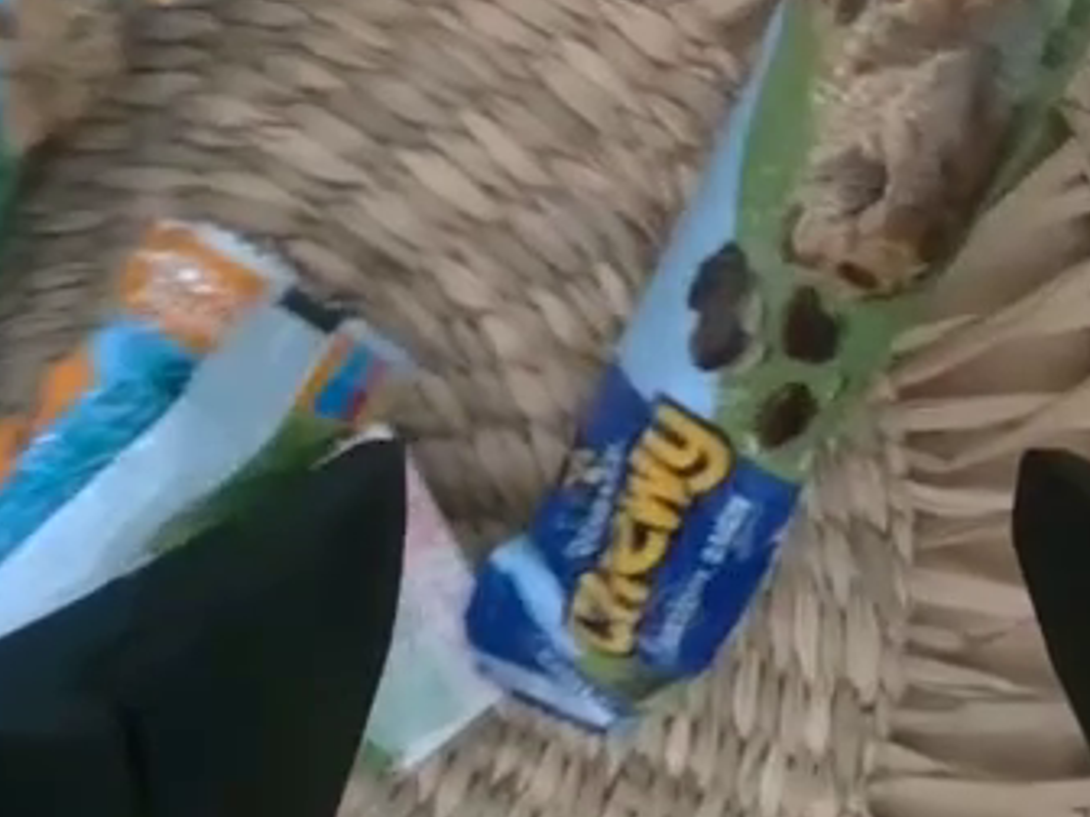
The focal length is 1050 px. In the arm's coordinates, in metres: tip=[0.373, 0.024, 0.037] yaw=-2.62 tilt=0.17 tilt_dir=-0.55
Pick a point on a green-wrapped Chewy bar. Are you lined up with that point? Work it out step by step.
Green-wrapped Chewy bar: at (838, 277)
Where the gripper would land: (723, 441)
Offset right in the picture ≈ 0.013 m
Offset up in the picture ≈ 0.020 m
Picture right, in the arm's axes = (cos(yaw), sin(yaw)) = (cos(-2.62), sin(-2.62)) = (-0.867, -0.498)
Picture up, in the arm's axes = (-sin(yaw), cos(yaw)) = (0.498, -0.867)
Move = offset right × picture right + offset up × picture up = 0.013 × (-0.867, -0.498) + 0.020 × (0.498, -0.867) = (-0.001, -0.024) m
Goal = tip + move = (0.373, 0.024) + (-0.001, -0.024) = (0.372, 0.000) m
Length of the move = √((-0.001)² + (-0.024)²) = 0.024 m
Lined up (within 0.02 m)? 0.024 ≥ 0.02, so no
